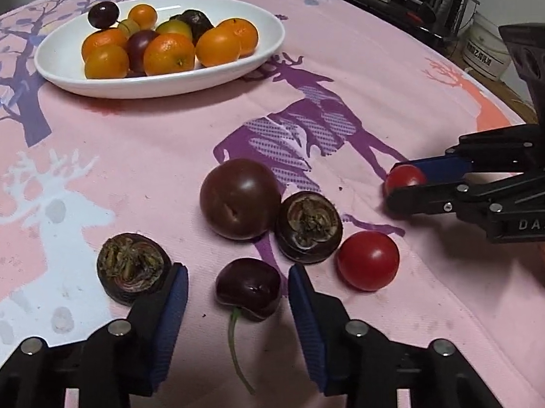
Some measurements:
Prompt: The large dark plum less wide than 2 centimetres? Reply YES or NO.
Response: NO

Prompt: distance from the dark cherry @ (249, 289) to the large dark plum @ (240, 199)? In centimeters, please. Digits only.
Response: 4.1

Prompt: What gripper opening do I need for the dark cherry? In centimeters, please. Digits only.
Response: 2.9

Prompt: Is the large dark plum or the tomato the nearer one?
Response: large dark plum

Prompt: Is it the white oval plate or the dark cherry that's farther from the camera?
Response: white oval plate

